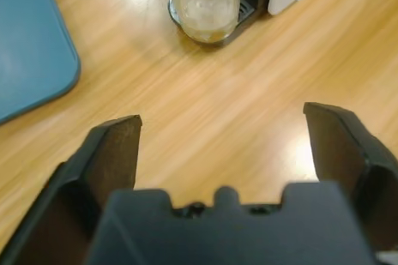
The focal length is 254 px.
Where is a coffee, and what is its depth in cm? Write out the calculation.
Position in the image: (207, 14)
Opposite edges: (181, 12), (237, 12)
Apparent size = 237 − 181 = 56 px
True size ≈ 5.7 cm
Depth = focal length × true size ÷ apparent size = 254 × 5.7 ÷ 56 = 25.9 cm
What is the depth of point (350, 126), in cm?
9.1
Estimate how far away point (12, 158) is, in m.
0.265
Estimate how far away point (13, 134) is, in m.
0.272
